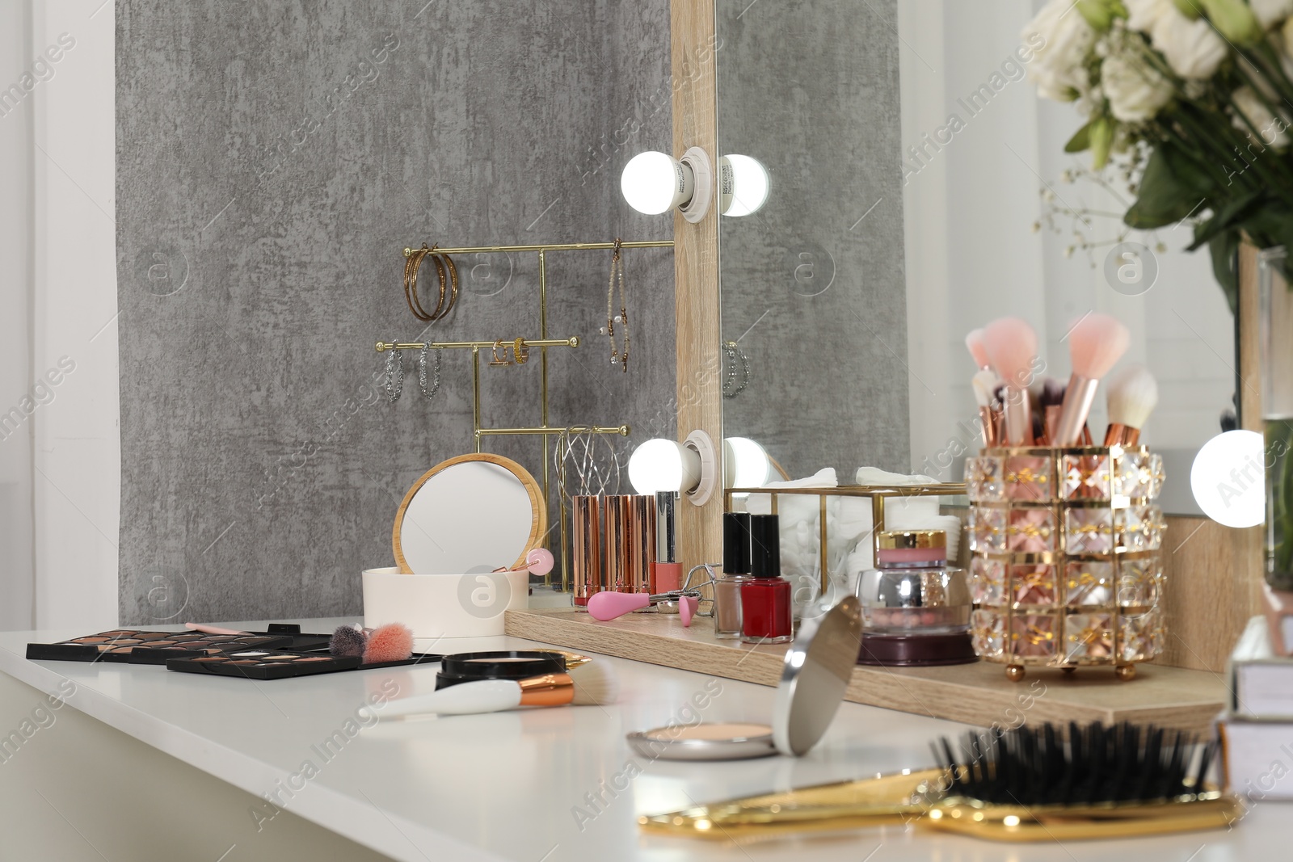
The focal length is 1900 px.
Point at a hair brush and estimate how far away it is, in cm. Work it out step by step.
Location: (1001, 790)
Endpoints: (639, 821), (1228, 795)
Apparent size = sqrt((1228 - 639)**2 + (821 - 795)**2) = 590 px
True size ~ 22.3 cm
Distance from the camera = focal length * true size / apparent size = 1900 * 22.3 / 590 = 71.8 cm
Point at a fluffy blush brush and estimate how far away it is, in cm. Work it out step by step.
Location: (515, 693)
Endpoints: (381, 713), (618, 683)
Apparent size = sqrt((618 - 381)**2 + (713 - 683)**2) = 239 px
True size ~ 12.1 cm
Distance from the camera = focal length * true size / apparent size = 1900 * 12.1 / 239 = 96.2 cm
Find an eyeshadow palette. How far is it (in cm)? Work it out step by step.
Location: (280, 665)
Endpoints: (166, 665), (440, 657)
Apparent size = sqrt((440 - 166)**2 + (665 - 657)**2) = 274 px
True size ~ 16.2 cm
Distance from the camera = focal length * true size / apparent size = 1900 * 16.2 / 274 = 112.3 cm
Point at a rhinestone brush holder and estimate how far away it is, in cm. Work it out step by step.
Location: (1067, 557)
Endpoints: (1059, 448), (1075, 668)
Apparent size = sqrt((1075 - 1059)**2 + (668 - 448)**2) = 221 px
True size ~ 10.5 cm
Distance from the camera = focal length * true size / apparent size = 1900 * 10.5 / 221 = 90.3 cm
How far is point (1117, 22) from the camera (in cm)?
79.9
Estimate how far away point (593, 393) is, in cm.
172.7
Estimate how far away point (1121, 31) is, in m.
0.80
